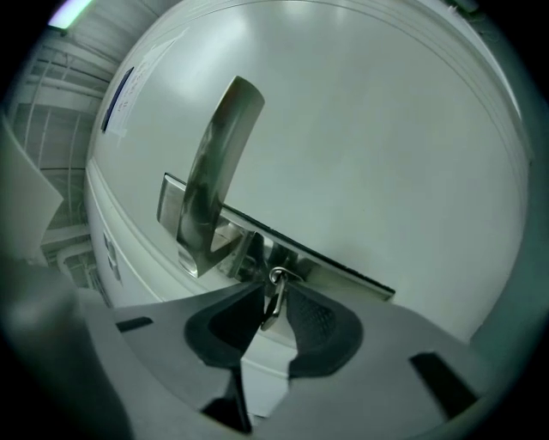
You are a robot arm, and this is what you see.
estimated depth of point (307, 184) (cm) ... 11.2
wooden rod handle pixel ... No wooden rod handle in view.
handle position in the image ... (214, 163)
